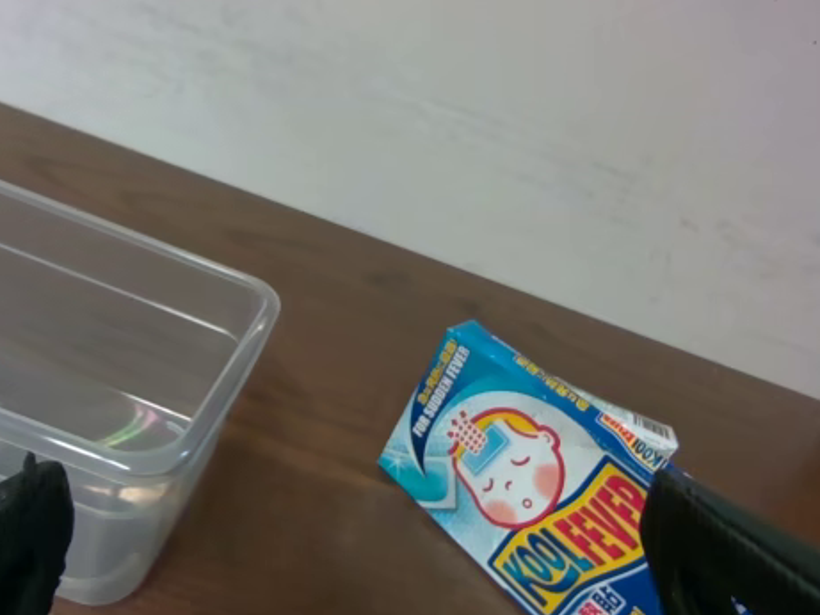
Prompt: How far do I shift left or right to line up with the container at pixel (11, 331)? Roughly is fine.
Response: Left: 8 inches.

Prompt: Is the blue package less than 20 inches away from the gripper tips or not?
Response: Yep.

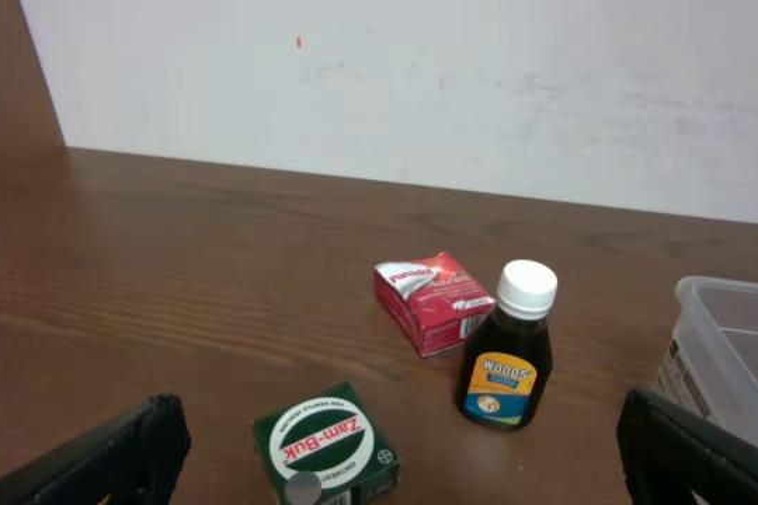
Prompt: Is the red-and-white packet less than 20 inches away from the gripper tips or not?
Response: Yep.

